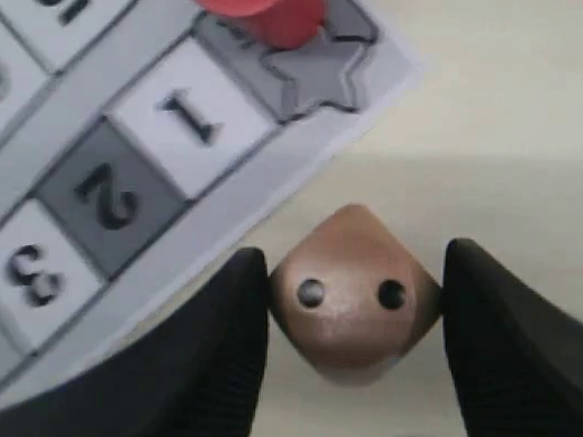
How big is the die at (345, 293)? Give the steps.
Real span ≈ 3.0 cm
Edge pixels: (300, 244), (403, 355)
Apparent span = √((403 - 300)² + (355 - 244)²) = 151 px
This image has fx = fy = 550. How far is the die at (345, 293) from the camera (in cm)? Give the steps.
Depth = focal length × real span / apparent span = 550 × 3.0 / 151 = 10.9 cm
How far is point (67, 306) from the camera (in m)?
0.213
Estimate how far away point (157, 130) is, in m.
0.205
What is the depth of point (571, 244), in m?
0.187
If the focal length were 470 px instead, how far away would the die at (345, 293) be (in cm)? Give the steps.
Depth = focal length × real span / apparent span = 470 × 3.0 / 151 = 9.3 cm
